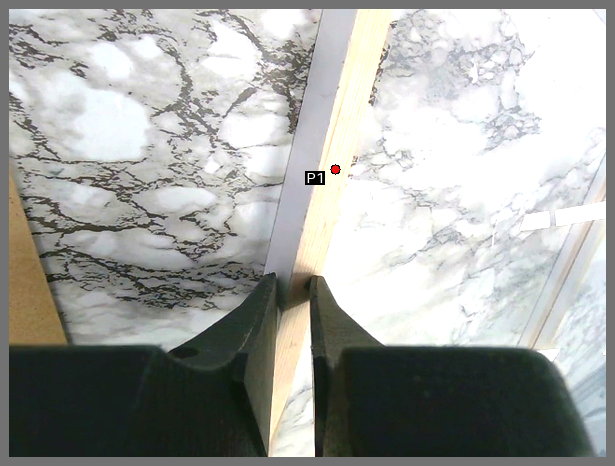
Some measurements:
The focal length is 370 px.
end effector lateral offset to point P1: 0.6 inches to the right
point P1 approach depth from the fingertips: 0.9 inches
